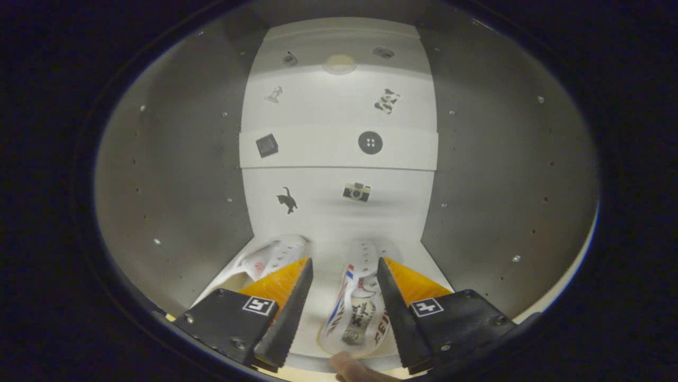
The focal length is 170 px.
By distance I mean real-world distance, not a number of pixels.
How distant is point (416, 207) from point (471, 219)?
0.416 ft

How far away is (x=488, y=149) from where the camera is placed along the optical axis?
14.1 cm

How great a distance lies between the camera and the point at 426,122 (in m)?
0.251

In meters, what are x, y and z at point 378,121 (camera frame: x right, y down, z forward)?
(0.057, -0.144, 0.255)

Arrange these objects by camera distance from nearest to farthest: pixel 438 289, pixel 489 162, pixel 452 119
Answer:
pixel 438 289 < pixel 489 162 < pixel 452 119

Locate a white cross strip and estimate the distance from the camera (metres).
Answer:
(318,149), 0.273 metres

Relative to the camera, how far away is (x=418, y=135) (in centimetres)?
25.9

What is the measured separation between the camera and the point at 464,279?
0.550 ft

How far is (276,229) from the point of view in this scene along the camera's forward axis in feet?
1.074

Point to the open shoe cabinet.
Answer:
(179, 174)

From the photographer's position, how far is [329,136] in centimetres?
26.6

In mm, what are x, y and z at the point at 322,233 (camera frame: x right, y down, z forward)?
(-41, 78, 324)

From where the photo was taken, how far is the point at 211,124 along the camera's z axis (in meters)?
0.177

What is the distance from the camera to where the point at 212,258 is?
0.637ft

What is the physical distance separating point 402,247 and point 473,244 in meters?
0.159

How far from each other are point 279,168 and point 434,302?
0.976 ft

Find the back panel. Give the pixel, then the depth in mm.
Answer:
(339, 101), 246 mm

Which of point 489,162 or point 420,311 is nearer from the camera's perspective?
point 420,311

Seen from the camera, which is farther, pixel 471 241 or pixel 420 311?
pixel 471 241

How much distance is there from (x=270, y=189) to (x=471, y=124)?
34.3cm
